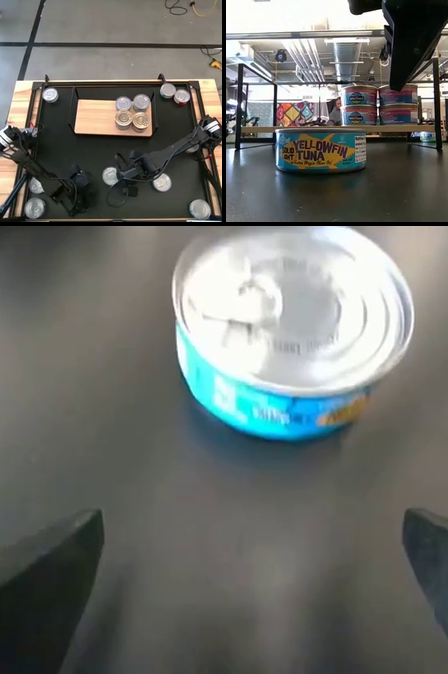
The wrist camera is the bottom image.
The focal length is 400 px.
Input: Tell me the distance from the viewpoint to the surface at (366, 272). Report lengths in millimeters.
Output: 144 mm or so.
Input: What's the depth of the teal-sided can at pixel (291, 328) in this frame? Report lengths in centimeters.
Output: Roughly 13.5 cm.
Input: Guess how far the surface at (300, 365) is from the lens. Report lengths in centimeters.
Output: It's roughly 13.1 cm from the lens.
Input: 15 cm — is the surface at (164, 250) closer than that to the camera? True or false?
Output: false
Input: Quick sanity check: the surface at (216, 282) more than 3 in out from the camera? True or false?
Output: true
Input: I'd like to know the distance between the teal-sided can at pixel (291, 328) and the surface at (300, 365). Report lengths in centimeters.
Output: The distance is about 1.4 cm.
